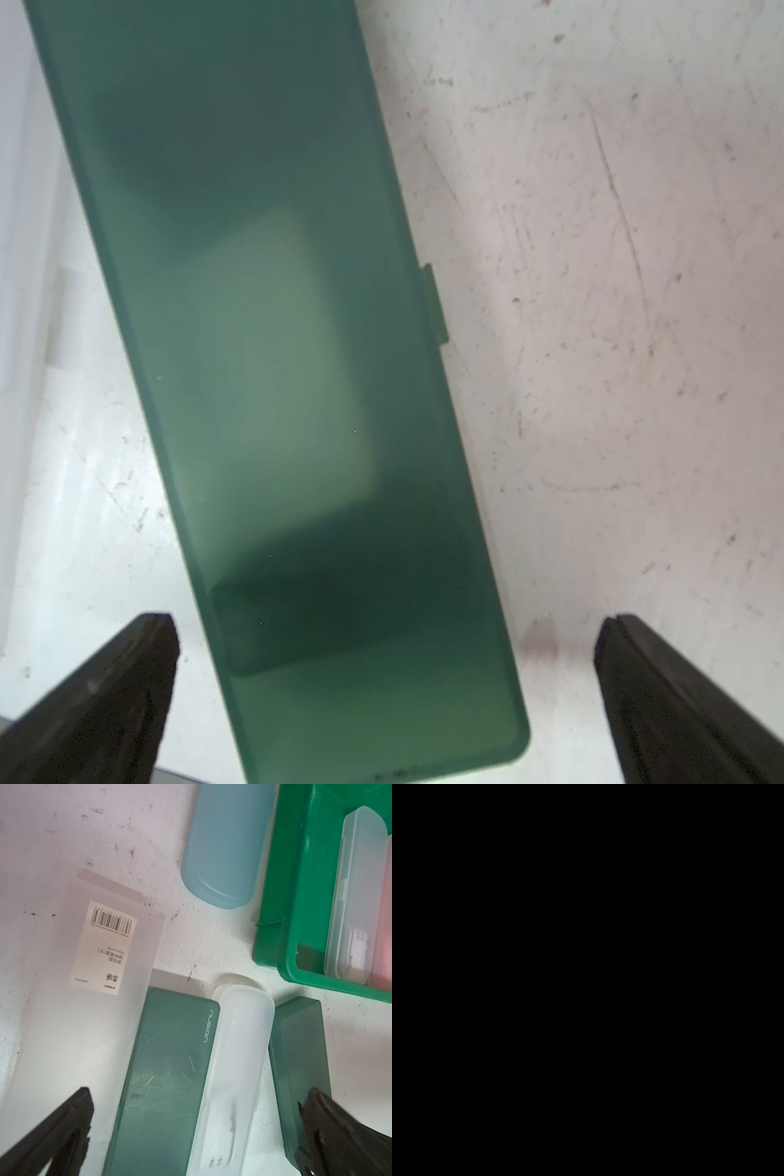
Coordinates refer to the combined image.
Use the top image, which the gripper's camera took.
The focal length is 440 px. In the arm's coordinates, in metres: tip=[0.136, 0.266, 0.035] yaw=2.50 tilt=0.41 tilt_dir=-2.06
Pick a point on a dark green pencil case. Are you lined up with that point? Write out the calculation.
Dark green pencil case: pixel (277, 380)
Where the gripper would land: (407, 615)
Offset right in the picture ≈ -0.030 m
Offset up in the picture ≈ 0.052 m
Picture right, in the arm's axes = (cos(yaw), sin(yaw)) = (cos(2.50), sin(2.50)) = (-0.801, 0.598)
Picture up, in the arm's axes = (-sin(yaw), cos(yaw)) = (-0.598, -0.801)
Move = offset right × picture right + offset up × picture up = -0.030 × (-0.801, 0.598) + 0.052 × (-0.598, -0.801) = (-0.007, -0.060) m
Goal = tip + move = (0.136, 0.266) + (-0.007, -0.060) = (0.129, 0.206) m
Distance to move = √((-0.007)² + (-0.060)²) = 0.060 m
Lined up (within 0.02 m)? 0.060 ≥ 0.02, so no
